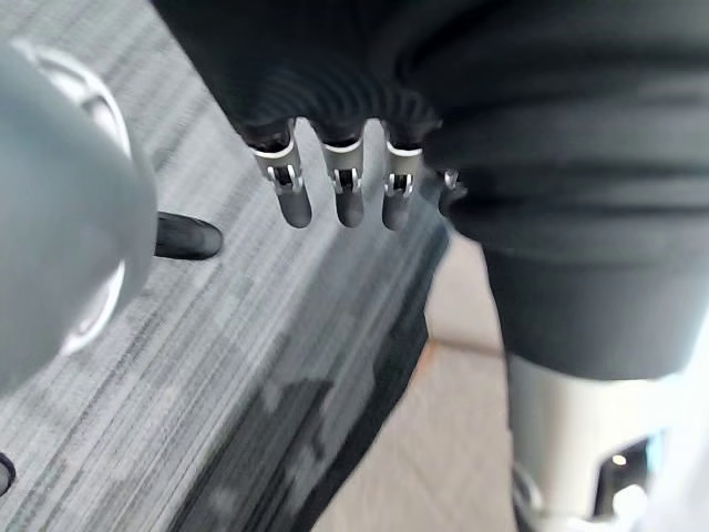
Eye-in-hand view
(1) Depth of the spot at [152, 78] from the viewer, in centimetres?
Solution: Around 51.7 cm.
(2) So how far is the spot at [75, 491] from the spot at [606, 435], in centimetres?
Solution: Around 69.1 cm.
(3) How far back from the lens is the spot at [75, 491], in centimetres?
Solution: Around 48.7 cm.
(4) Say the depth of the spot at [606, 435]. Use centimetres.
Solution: Around 6.4 cm.
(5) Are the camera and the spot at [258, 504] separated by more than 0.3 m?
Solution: Yes.
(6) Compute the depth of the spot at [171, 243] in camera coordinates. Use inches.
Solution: Around 19.6 in.
